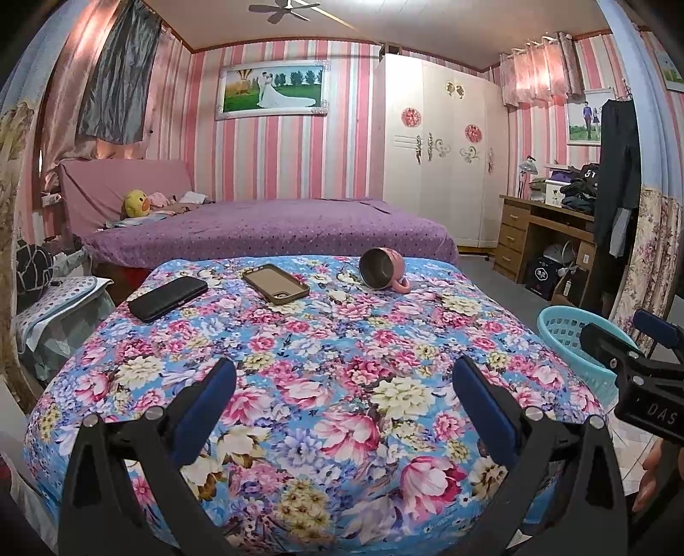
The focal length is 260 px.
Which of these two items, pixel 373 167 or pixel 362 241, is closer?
pixel 362 241

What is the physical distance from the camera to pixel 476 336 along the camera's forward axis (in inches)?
13.45

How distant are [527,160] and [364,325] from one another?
2.496 metres

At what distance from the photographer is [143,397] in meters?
0.198

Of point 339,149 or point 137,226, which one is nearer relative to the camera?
point 137,226

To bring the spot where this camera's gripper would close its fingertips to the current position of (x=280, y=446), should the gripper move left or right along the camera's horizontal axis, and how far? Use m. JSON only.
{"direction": "left", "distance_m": 0.051}

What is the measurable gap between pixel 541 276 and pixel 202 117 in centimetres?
390.5

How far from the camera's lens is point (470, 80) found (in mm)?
2069

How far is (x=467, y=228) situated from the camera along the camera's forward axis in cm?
267.6

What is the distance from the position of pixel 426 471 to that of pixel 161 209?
237.0 centimetres

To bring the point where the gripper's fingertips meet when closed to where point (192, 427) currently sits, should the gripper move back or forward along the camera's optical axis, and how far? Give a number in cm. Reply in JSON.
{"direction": "back", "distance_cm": 6.3}

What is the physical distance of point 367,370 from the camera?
0.283m

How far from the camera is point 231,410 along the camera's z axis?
212 millimetres

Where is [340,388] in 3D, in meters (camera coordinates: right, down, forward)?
(-0.003, 0.110, 0.256)

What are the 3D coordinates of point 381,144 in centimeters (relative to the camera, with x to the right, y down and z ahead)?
(39.5, -138.4, 240.9)

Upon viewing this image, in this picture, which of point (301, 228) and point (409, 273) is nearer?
point (409, 273)

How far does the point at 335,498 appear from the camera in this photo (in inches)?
5.55

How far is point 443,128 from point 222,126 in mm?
2505

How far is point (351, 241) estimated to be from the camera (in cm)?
115.7

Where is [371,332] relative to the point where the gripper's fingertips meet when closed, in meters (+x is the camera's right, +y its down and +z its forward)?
(0.039, 0.034, 0.221)

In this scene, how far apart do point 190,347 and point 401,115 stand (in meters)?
2.676

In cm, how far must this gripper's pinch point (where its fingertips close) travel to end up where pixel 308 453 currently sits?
11.8

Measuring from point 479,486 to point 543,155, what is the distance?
3047mm

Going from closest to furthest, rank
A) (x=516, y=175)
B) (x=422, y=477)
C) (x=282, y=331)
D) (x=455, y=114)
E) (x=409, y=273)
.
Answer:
(x=422, y=477) < (x=282, y=331) < (x=409, y=273) < (x=455, y=114) < (x=516, y=175)

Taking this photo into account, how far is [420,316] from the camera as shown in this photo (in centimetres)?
39.8

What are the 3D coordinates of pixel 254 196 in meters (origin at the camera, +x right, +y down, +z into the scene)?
(-1.047, -0.994, 2.887)

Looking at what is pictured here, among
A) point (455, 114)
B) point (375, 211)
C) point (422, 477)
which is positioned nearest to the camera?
point (422, 477)
